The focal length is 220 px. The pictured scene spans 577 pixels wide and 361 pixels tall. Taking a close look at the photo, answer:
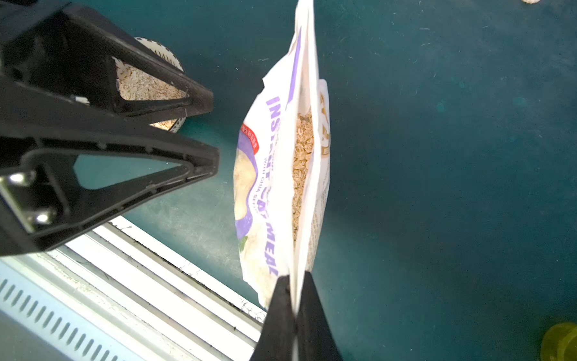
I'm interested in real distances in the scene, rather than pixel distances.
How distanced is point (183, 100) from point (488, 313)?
0.418 metres

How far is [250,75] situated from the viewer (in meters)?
0.290

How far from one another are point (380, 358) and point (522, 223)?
0.255m

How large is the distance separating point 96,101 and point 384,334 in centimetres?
36.0

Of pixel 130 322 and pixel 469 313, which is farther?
pixel 469 313

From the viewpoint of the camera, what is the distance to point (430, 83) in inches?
12.09

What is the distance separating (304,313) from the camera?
0.238 ft

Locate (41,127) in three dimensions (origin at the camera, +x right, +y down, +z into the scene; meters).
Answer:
(-0.083, -0.017, 0.071)

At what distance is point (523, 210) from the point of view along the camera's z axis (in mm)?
304

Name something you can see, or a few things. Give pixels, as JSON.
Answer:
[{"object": "breakfast bowl", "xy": [163, 53]}]

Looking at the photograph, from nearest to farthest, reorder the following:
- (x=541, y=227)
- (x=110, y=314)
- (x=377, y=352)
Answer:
(x=110, y=314) → (x=377, y=352) → (x=541, y=227)

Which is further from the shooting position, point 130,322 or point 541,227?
point 541,227

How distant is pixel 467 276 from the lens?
0.292 m

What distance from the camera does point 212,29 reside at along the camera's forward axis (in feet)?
0.957

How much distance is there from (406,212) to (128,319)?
0.360 metres

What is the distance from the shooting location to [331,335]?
0.065 meters

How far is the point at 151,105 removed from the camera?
0.148 meters

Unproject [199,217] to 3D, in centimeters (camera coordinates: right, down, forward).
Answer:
(-11.3, 4.3, 27.4)
